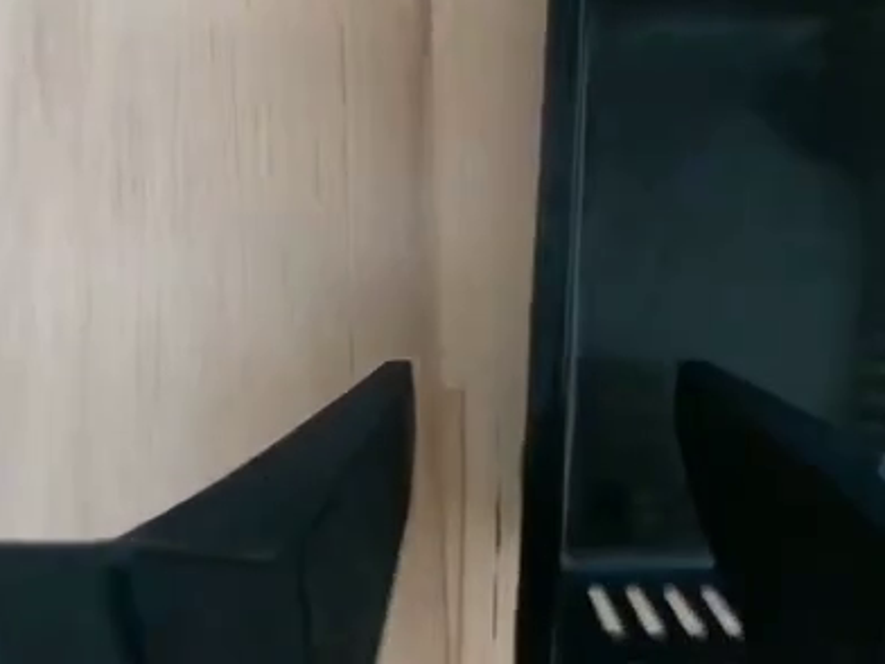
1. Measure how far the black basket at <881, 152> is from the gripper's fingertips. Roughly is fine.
0.09 m
